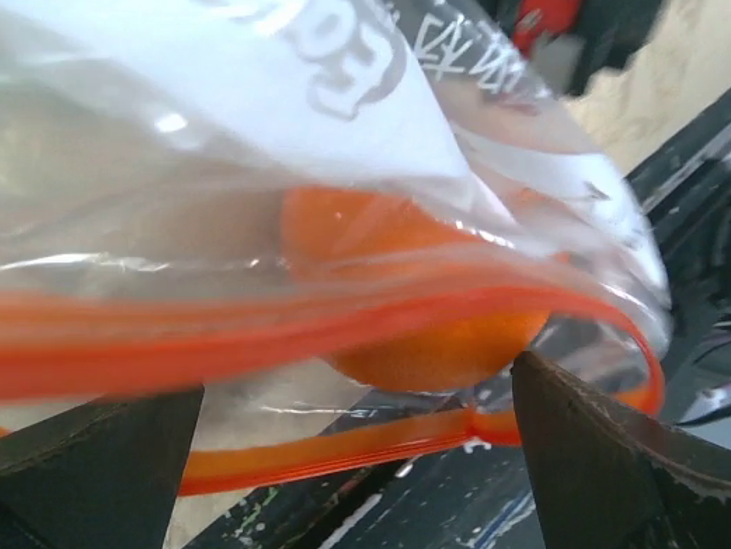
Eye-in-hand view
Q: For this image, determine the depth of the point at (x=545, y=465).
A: about 119 mm
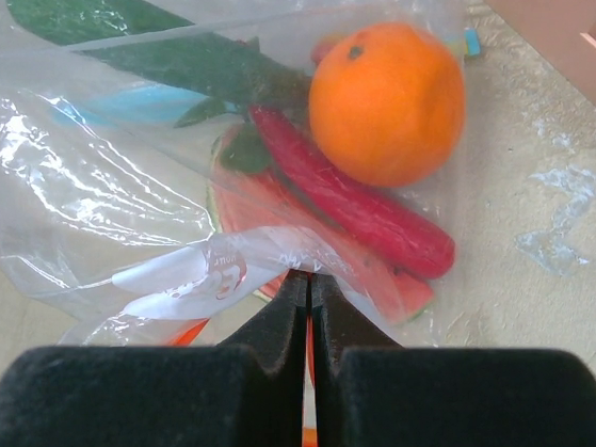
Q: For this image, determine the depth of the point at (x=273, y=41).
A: about 269 mm
